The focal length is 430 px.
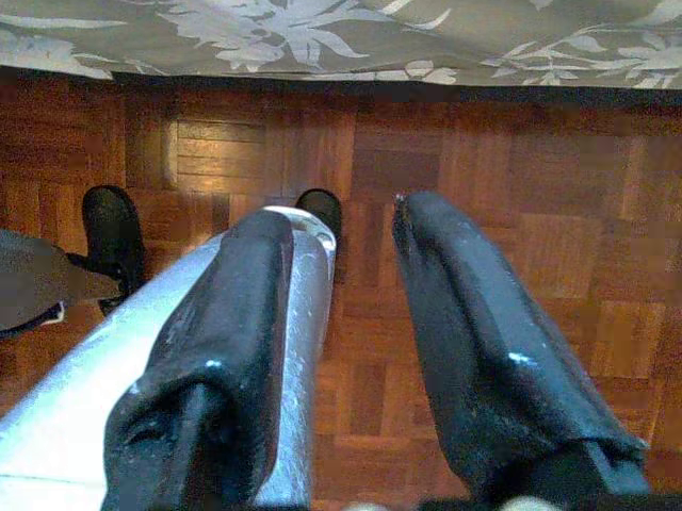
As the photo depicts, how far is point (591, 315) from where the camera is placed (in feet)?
2.30

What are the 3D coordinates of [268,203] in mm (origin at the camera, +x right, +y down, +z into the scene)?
(-107, -74, 659)

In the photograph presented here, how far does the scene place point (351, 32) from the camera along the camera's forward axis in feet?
1.15

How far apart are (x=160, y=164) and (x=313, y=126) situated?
0.24 meters

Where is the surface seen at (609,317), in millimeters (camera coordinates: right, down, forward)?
(458, 112, 702)

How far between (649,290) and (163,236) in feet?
2.62

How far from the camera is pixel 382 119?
634 mm

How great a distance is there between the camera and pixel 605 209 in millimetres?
663

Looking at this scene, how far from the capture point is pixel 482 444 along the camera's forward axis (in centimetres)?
6.2

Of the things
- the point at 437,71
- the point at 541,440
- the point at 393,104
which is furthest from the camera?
the point at 393,104

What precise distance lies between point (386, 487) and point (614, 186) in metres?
0.64

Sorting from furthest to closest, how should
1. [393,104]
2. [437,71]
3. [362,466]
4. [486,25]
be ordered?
1. [362,466]
2. [393,104]
3. [437,71]
4. [486,25]

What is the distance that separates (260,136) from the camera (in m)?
0.64

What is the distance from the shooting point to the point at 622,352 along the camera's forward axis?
0.71 metres

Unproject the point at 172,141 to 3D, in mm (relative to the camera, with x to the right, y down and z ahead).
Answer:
(-248, -166, 636)

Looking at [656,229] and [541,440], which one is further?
[656,229]

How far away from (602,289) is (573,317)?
0.07 metres

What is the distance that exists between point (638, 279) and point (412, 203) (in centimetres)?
77.0

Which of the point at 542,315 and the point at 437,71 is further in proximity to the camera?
the point at 437,71

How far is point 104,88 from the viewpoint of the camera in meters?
0.62

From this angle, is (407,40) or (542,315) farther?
(407,40)

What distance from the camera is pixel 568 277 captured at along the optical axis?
0.69 m

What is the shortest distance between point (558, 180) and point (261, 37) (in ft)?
1.68
